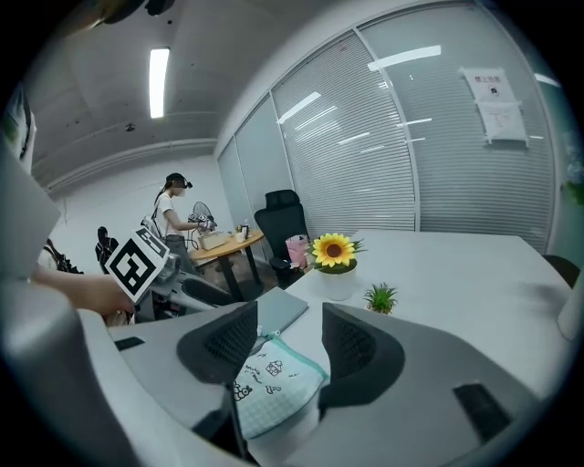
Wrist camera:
Prompt: Could you estimate how far the spot at (255, 167) is from the camera, in meters? Reply in plain English.
Response: About 1.79 m from the camera.

Prompt: For my depth test, please say which of the spot at (298, 326) and the spot at (204, 264) is the farther object. Reply in plain English.
Response: The spot at (204, 264) lies farther out.

Prompt: How far is it from the spot at (230, 233) over to the spot at (255, 167), in meters? Reply in plain English.
Response: Somewhere around 0.97 m.

Prompt: How far does the spot at (298, 326) sit from the spot at (204, 264), in meters? Reply in plain English.
Response: It's about 3.26 m.

